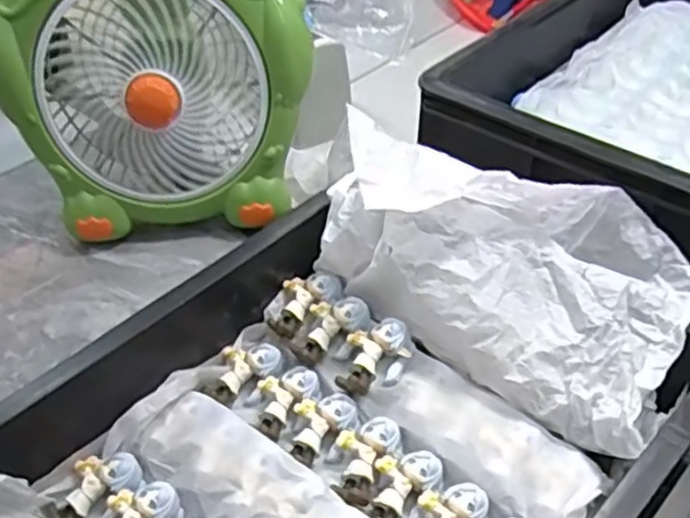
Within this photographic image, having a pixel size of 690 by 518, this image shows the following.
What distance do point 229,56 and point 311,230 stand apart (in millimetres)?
245

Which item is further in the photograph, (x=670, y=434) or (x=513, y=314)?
(x=513, y=314)

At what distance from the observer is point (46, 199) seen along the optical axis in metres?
0.74

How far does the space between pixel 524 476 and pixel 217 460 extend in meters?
0.20

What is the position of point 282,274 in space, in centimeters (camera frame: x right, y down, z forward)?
(-5.0, 1.5, 56.0)

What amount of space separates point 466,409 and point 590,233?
160 mm

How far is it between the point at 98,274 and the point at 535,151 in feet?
1.32

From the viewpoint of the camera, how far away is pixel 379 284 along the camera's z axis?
19.98 inches

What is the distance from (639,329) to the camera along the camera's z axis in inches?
17.76

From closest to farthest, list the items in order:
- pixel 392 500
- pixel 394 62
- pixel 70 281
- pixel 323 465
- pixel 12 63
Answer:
pixel 392 500 → pixel 323 465 → pixel 12 63 → pixel 70 281 → pixel 394 62

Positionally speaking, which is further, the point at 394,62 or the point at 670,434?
the point at 394,62

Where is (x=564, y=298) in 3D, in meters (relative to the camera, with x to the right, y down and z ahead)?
(0.144, 0.028, 0.473)

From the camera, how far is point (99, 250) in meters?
0.69

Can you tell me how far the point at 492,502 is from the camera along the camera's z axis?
424mm

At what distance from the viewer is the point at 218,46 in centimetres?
70.2

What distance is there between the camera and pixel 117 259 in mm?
683

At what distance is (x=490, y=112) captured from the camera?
23.70 inches

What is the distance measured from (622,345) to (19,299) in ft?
1.67

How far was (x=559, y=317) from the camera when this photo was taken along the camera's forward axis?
467 mm

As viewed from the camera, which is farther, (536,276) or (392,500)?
(536,276)

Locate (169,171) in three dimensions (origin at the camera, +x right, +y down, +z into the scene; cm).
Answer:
(-16.4, -7.9, 66.6)

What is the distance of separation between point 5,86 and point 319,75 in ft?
1.03

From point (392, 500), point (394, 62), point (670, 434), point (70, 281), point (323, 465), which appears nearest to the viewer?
point (670, 434)
